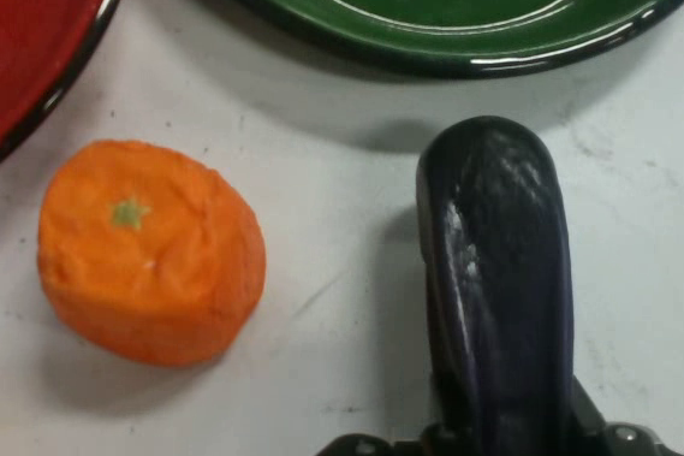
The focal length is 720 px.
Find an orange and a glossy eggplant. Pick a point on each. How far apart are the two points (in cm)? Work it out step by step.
Orange: pixel (150, 249), depth ≈ 18.2 cm
Glossy eggplant: pixel (498, 283), depth ≈ 16.7 cm
Difference in the image plane ≈ 8.5 cm
Depth difference = 18.2 − 16.7 = 1.5 cm
Straight-line distance = √(difference in the image plane² + depth difference²) = √(8.5² + 1.5²) = 8.6 cm
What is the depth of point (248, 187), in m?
0.242
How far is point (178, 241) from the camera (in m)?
0.184
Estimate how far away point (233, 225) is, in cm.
19.3
